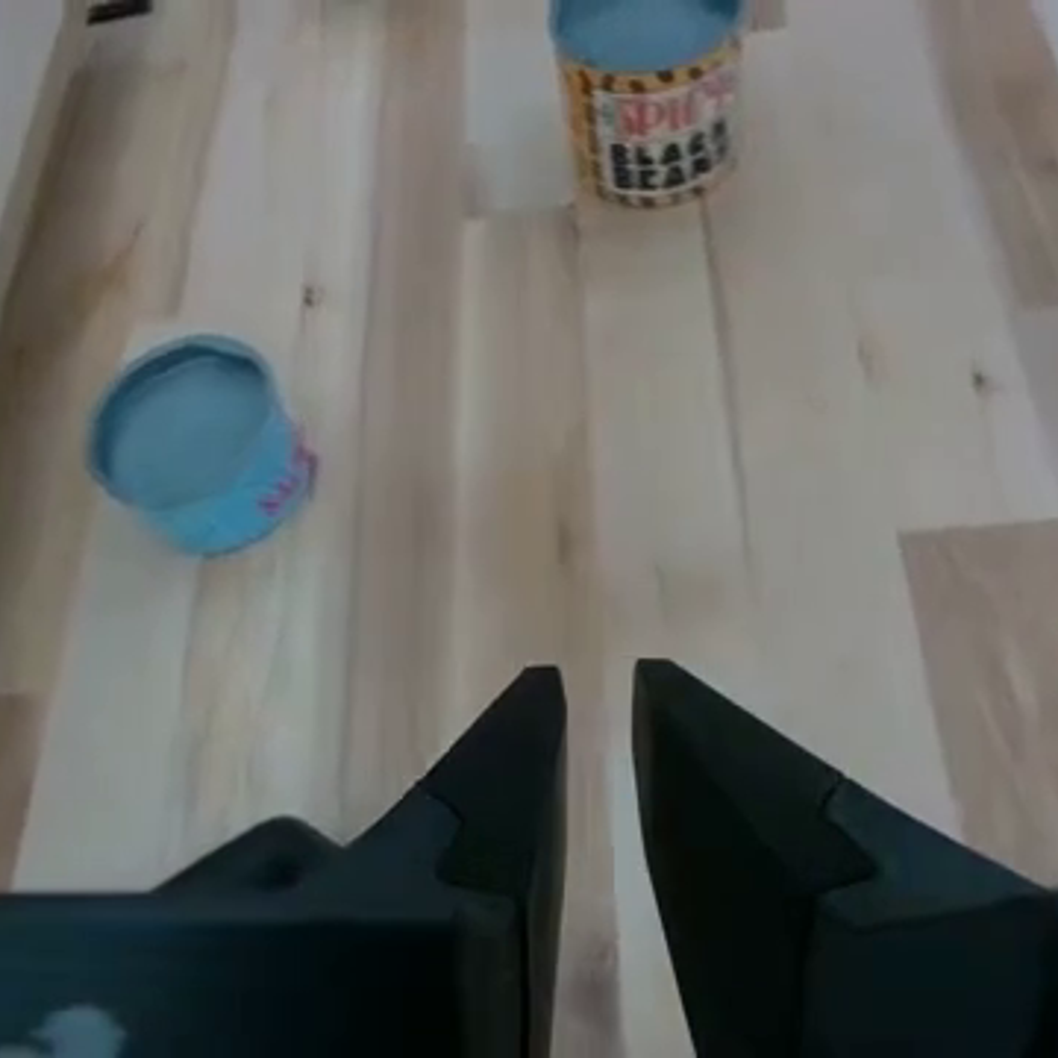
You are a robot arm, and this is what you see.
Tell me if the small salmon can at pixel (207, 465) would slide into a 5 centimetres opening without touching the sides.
No.
